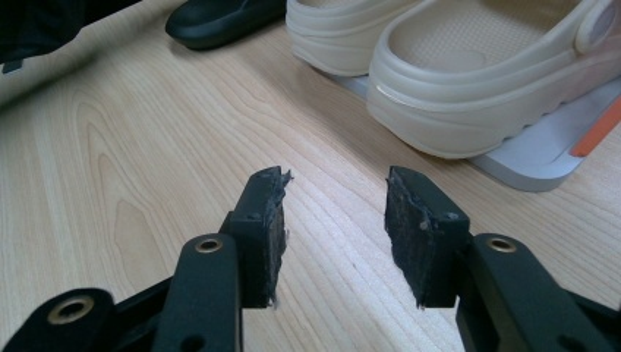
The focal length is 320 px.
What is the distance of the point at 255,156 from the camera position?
0.23 metres

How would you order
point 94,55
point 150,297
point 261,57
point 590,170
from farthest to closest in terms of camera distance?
point 94,55 > point 261,57 > point 590,170 > point 150,297

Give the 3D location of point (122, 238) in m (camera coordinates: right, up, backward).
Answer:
(-0.121, -0.040, -0.204)

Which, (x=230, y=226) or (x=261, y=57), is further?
(x=261, y=57)

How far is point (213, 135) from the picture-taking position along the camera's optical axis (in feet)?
0.81

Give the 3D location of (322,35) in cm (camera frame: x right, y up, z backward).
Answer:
(0.9, 9.4, -21.5)

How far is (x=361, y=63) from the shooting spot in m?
0.23

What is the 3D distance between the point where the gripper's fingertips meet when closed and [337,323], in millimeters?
76

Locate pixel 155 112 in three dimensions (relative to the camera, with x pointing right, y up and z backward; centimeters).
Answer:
(-13.4, 5.5, -27.7)

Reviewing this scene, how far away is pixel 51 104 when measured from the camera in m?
0.31

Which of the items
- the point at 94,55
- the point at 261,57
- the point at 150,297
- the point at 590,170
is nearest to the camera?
the point at 150,297

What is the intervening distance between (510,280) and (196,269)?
0.06 meters

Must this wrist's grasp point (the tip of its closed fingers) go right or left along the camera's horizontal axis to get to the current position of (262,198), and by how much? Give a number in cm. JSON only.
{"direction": "left", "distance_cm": 2.1}

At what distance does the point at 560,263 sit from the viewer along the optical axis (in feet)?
0.50

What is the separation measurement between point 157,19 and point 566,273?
0.46 meters

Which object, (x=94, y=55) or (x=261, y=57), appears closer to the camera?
(x=261, y=57)

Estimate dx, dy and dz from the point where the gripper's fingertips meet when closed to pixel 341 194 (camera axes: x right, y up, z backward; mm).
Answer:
(11, -5, -84)

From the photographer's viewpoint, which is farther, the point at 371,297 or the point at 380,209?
the point at 380,209

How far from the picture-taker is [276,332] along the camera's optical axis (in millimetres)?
155

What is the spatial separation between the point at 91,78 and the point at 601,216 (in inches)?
16.96

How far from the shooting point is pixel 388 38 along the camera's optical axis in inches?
6.83

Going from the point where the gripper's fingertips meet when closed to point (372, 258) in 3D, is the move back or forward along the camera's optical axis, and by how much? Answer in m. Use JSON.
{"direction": "forward", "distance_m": 0.056}

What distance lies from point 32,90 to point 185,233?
0.944 ft

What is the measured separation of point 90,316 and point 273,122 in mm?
201

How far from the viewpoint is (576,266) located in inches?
5.92

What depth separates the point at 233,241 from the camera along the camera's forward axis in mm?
73

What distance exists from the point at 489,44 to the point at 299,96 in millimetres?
136
